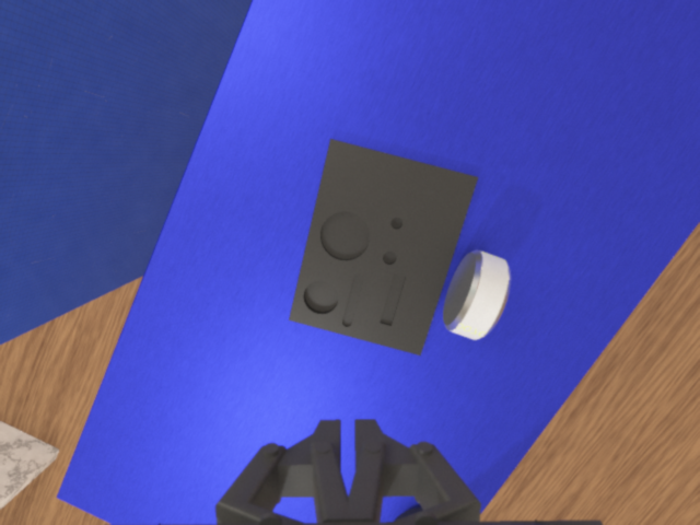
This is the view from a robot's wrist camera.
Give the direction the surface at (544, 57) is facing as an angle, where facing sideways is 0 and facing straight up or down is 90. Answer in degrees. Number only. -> 90
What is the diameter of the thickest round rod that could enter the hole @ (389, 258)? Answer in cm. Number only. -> 1.5
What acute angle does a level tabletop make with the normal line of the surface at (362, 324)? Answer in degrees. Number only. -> 90
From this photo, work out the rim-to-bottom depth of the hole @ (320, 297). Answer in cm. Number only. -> 0.9
